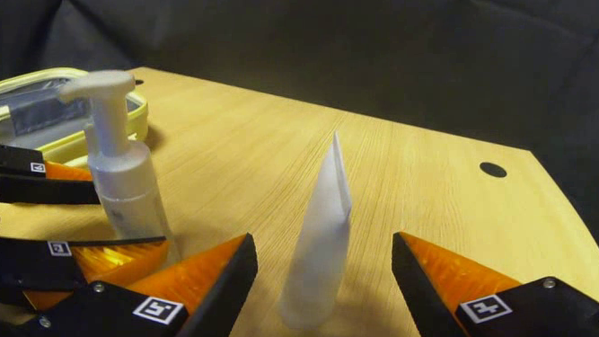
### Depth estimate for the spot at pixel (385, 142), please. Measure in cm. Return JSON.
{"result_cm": 48.8}

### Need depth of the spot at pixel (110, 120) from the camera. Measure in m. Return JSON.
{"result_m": 0.133}

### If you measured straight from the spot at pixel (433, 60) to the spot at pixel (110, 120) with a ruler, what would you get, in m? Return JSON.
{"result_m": 0.511}

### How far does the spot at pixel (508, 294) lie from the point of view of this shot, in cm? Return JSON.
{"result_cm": 7.3}

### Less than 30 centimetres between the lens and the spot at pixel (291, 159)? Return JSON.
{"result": false}

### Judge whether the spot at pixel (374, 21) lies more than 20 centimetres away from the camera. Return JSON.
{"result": true}

